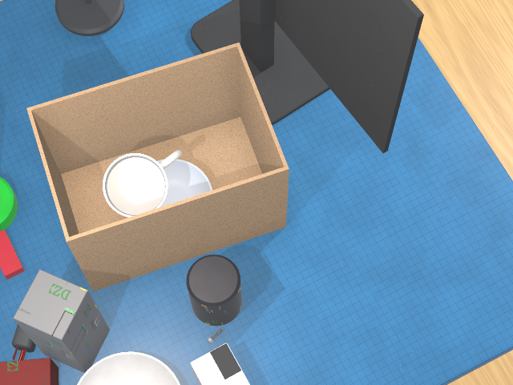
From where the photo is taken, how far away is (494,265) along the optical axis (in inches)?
59.81

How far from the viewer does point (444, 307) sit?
1.496 metres

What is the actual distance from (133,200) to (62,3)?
1.241 feet

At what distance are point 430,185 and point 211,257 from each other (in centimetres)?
37.4

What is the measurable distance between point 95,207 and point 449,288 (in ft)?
1.769

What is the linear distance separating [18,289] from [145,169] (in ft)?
0.841

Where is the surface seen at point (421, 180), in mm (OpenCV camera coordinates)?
(251, -18, 1570)

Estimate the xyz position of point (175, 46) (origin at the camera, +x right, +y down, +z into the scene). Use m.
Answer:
(-0.131, -0.234, 1.661)

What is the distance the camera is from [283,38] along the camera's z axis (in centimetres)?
165.4

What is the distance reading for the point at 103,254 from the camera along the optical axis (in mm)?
1389

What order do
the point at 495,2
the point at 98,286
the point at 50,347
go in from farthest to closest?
1. the point at 495,2
2. the point at 98,286
3. the point at 50,347

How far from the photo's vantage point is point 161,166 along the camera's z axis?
4.749 ft

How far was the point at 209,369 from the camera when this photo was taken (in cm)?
139.8

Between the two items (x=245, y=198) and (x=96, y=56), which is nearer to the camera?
(x=245, y=198)

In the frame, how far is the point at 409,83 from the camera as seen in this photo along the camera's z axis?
1.633 meters

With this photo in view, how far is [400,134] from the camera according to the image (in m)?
1.600

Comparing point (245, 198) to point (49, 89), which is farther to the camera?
point (49, 89)
